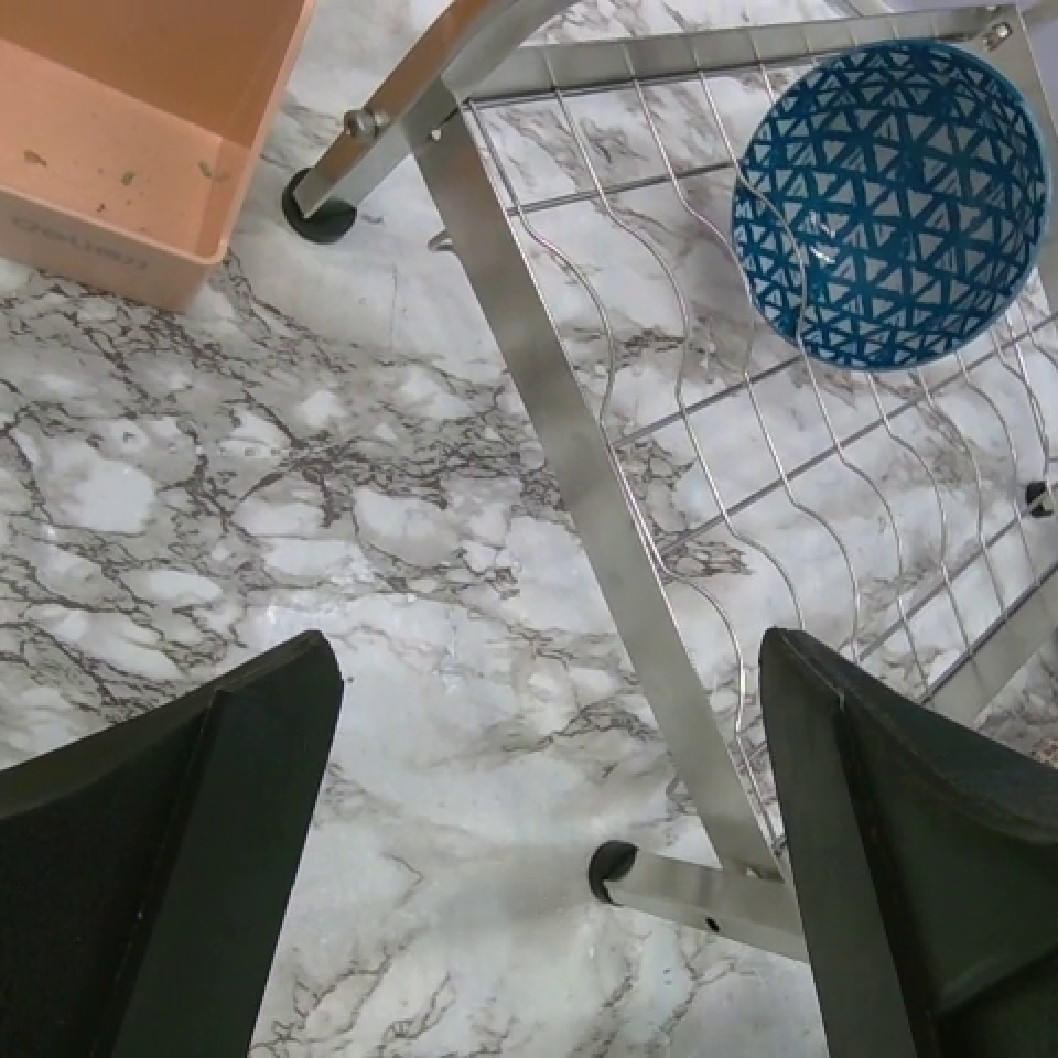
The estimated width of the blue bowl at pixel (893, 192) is 11.6 centimeters.
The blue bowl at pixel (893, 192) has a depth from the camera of 35.6 centimeters.
